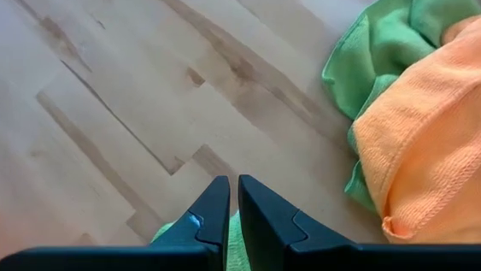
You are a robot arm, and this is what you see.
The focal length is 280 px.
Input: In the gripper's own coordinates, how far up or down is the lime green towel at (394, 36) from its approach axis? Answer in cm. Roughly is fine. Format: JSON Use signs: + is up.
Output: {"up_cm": 6}
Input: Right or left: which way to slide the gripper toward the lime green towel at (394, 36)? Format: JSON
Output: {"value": "right"}
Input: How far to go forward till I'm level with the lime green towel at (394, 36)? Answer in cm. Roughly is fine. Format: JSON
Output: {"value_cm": 18}
